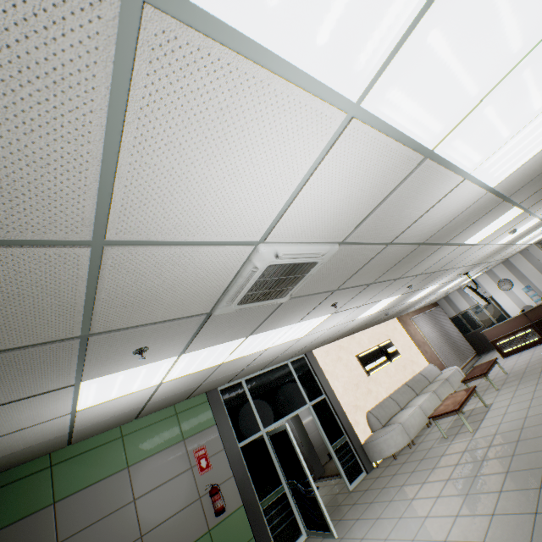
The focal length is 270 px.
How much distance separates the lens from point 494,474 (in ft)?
13.9

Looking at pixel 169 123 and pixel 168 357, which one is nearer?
pixel 169 123

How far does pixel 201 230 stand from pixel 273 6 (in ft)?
3.35

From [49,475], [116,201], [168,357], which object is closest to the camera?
[116,201]

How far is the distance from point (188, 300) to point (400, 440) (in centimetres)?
743

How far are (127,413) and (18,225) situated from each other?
444 cm

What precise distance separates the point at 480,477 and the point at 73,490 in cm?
644

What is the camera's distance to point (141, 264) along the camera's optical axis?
5.18 ft

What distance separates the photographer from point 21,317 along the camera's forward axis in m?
1.49

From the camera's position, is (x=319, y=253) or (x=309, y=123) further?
(x=319, y=253)

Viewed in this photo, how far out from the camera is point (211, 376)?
4.97 metres

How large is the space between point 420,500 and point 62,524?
5616 mm

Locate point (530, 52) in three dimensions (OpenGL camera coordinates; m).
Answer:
(1.52, 1.28, -1.58)

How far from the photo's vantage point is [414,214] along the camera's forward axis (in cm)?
285

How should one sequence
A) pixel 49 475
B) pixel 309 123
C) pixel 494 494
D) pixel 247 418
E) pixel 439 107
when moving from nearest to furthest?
pixel 309 123 → pixel 439 107 → pixel 494 494 → pixel 49 475 → pixel 247 418

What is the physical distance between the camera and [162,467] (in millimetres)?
4922

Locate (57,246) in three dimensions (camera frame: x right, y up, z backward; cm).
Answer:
(-97, 11, -123)

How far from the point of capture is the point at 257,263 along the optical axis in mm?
2104

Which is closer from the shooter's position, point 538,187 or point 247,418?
point 538,187

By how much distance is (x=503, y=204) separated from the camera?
4.15m

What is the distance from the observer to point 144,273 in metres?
1.66

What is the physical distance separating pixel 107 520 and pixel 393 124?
629 cm

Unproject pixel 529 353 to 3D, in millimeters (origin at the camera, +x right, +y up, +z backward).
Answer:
(9219, -2942, -9656)
